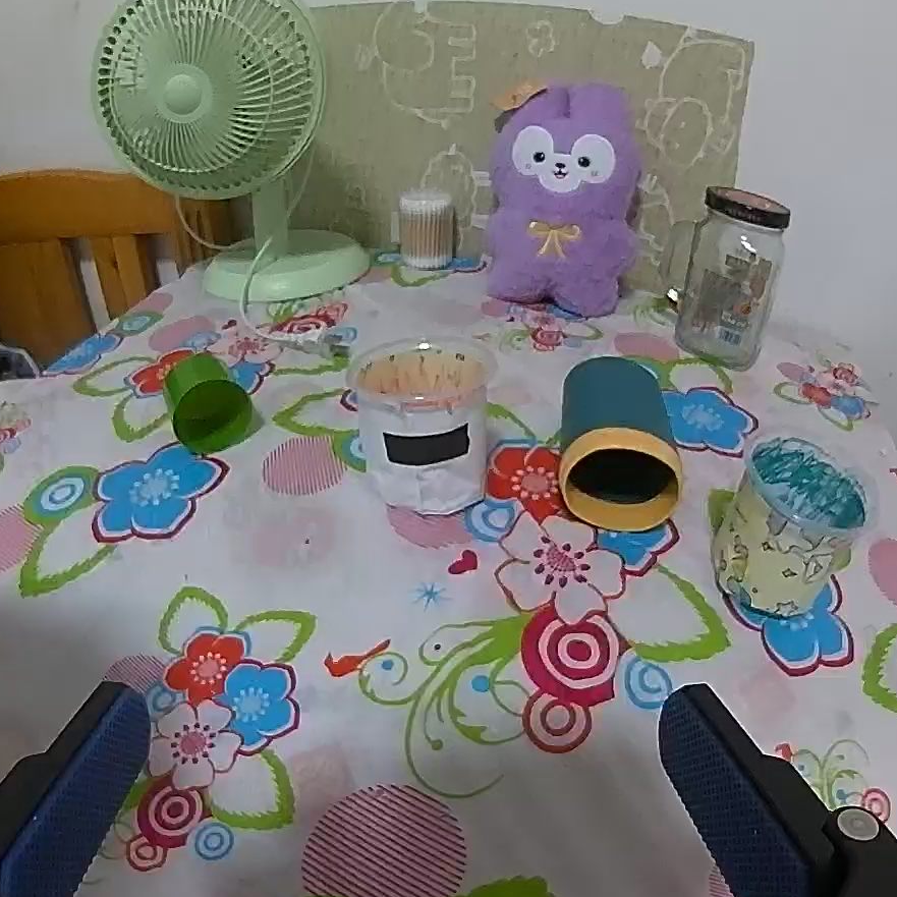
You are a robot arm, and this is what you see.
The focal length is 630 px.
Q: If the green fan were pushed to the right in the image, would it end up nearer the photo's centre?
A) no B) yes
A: B
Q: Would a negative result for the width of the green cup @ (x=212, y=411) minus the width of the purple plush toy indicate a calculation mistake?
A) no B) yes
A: A
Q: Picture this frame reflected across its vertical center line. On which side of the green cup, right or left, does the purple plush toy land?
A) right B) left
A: B
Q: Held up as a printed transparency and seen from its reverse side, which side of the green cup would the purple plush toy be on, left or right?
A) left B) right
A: A
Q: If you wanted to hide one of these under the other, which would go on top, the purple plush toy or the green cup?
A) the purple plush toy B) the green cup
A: A
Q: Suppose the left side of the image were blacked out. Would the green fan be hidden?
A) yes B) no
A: A
